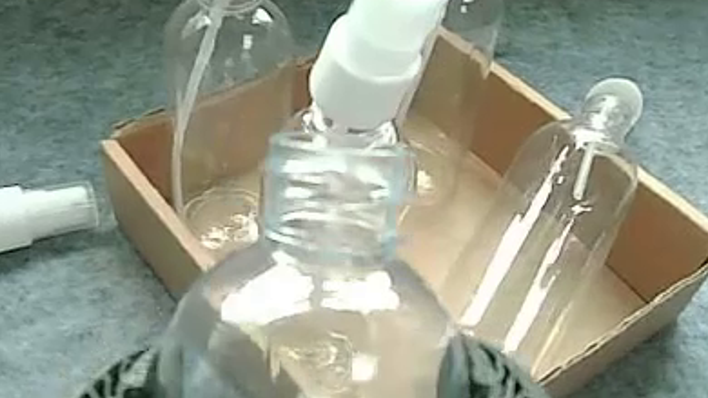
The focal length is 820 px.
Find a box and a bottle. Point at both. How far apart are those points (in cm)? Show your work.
Box: pixel (667, 251), depth ≈ 29.0 cm
Bottle: pixel (227, 37), depth ≈ 24.3 cm
Gap across the image ≈ 16.4 cm
Depth gap = 29.0 − 24.3 = 4.7 cm
Total distance = √(gap across the image² + depth gap²) = √(16.4² + 4.7²) = 17.1 cm
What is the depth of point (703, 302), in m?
0.31
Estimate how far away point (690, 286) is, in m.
0.27
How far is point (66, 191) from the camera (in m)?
0.30
